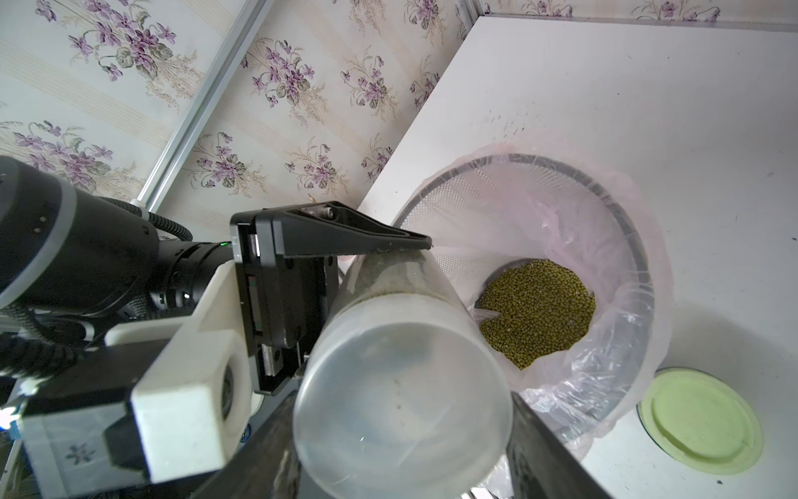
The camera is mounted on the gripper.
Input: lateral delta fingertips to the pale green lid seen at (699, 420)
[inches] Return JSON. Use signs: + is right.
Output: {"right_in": 10.9}
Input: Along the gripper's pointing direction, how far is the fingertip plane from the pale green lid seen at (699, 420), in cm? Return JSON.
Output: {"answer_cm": 10.5}
